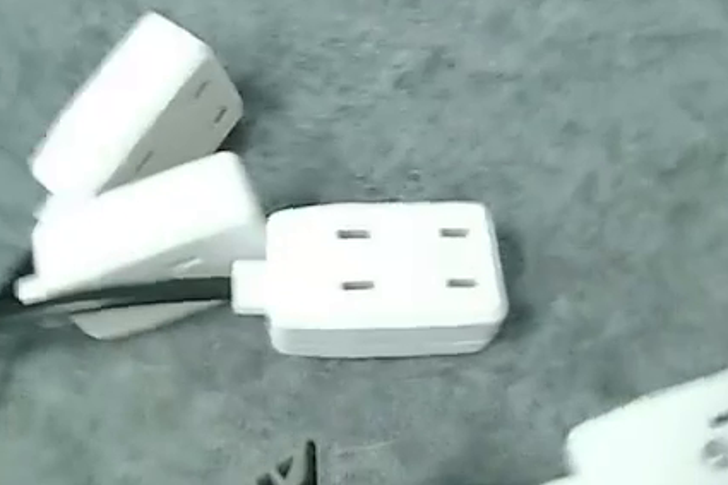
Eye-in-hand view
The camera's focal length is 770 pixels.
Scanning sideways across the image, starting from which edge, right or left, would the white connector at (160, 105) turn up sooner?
Left.

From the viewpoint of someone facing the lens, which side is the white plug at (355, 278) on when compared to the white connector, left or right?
Left.

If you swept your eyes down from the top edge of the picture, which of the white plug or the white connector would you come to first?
The white connector.

